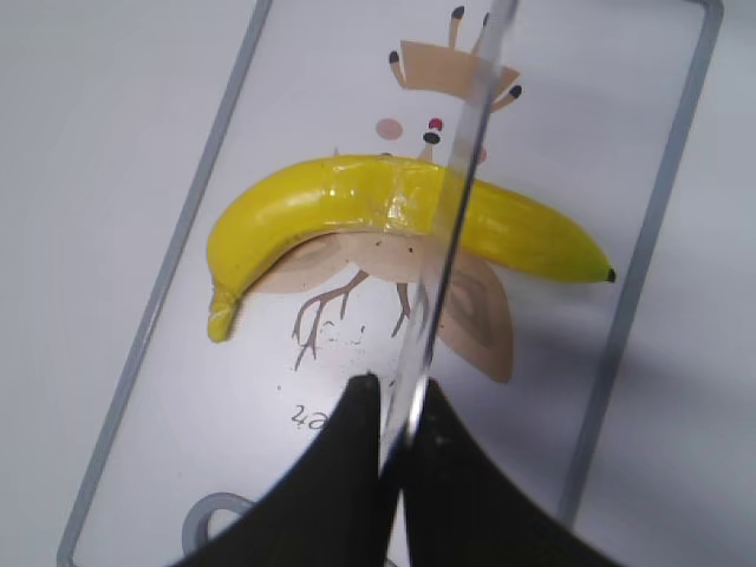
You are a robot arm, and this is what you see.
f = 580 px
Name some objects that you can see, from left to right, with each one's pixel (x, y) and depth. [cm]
- yellow banana: [295, 204]; 25.9 cm
- white cutting board: [601, 82]; 27.9 cm

